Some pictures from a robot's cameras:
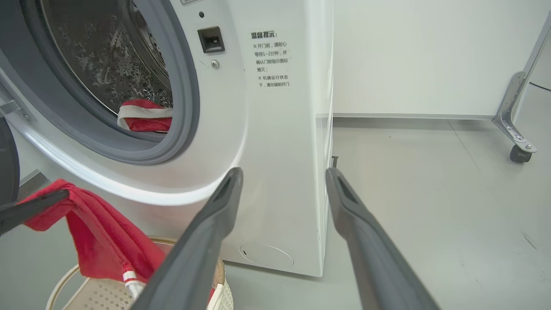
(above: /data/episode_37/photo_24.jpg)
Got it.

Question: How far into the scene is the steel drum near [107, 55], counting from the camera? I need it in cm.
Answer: Approx. 47.6 cm.

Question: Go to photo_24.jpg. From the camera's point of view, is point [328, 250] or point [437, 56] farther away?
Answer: Point [437, 56].

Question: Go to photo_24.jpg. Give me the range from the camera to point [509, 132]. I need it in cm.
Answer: Approx. 61.5 cm.

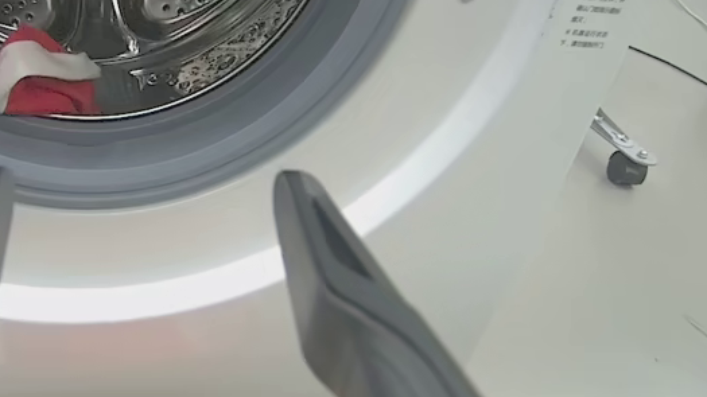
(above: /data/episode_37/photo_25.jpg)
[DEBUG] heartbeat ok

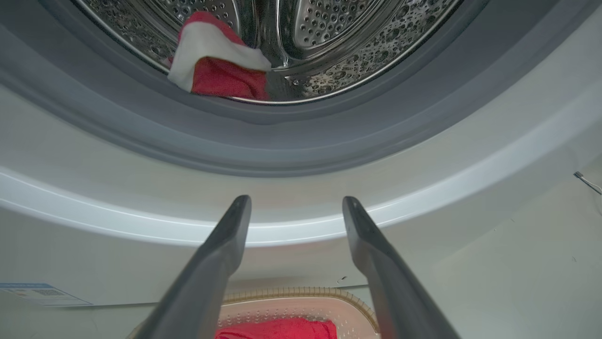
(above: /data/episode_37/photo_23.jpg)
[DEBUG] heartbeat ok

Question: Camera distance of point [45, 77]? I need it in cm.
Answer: Approx. 10.4 cm.

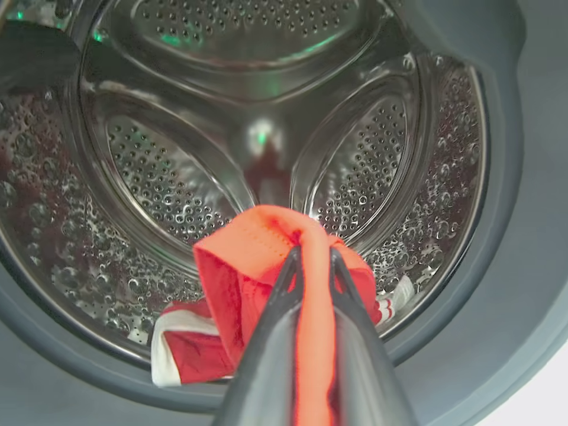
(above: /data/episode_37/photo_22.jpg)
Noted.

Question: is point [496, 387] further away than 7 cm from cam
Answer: Yep.

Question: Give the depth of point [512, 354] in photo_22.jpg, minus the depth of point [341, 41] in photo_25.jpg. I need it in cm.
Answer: -22.1 cm.

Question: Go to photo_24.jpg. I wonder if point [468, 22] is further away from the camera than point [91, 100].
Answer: Yep.

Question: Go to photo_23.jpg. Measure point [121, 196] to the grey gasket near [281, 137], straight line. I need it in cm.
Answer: Approx. 12.5 cm.

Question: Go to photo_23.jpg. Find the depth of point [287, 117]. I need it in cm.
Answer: Approx. 16.8 cm.

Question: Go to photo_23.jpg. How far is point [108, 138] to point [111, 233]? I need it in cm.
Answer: Approx. 8.3 cm.

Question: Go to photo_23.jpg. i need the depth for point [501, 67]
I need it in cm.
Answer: Approx. 12.0 cm.

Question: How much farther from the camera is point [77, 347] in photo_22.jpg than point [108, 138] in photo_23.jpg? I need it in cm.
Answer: 7.5 cm.

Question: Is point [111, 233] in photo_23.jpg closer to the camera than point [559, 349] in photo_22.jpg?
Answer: Nope.

